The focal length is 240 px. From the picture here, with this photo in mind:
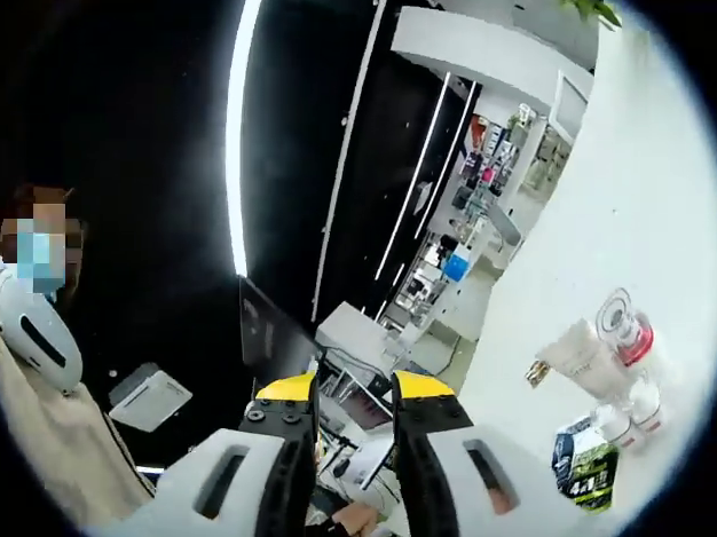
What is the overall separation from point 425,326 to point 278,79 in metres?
3.513

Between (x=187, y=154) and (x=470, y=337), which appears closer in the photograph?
(x=187, y=154)

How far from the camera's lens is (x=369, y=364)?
4107mm

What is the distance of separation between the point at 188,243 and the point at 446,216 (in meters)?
5.075

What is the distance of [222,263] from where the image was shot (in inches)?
84.14

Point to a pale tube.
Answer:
[580,350]

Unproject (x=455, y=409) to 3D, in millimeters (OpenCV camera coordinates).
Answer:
(34, 49, 69)

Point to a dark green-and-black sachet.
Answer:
(582,464)

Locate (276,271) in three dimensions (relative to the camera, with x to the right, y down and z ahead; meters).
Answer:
(-1.024, 0.043, 2.908)

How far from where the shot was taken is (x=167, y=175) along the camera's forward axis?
1.285 metres

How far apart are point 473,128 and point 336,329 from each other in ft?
17.562

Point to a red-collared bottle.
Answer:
(631,333)

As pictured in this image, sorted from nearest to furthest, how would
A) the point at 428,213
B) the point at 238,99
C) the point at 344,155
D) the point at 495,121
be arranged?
the point at 238,99
the point at 344,155
the point at 495,121
the point at 428,213

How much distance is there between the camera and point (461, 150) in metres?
4.720

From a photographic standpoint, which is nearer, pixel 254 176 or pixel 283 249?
pixel 254 176

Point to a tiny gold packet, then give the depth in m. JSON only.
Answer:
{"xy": [537, 372], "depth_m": 0.358}

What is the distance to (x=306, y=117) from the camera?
197.4 centimetres

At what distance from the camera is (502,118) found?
3642 mm

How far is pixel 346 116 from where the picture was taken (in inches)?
91.76

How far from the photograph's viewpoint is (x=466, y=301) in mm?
2613

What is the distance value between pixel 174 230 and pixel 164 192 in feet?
1.142
